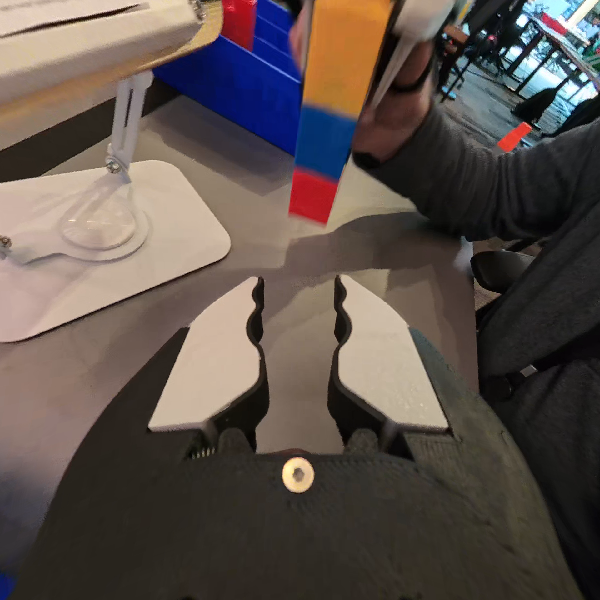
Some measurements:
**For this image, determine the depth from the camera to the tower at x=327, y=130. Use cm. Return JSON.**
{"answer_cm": 14.0}

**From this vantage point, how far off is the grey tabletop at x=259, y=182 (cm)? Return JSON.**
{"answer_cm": 37.4}

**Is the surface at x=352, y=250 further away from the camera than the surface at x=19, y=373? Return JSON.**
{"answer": true}

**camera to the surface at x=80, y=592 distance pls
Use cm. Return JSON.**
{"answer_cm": 3.6}

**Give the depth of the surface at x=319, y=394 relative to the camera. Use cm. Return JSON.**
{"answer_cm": 26.1}

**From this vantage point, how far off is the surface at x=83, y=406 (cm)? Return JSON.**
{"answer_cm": 19.8}

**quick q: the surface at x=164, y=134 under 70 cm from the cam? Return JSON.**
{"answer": true}

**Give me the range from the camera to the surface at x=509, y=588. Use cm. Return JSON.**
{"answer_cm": 3.7}

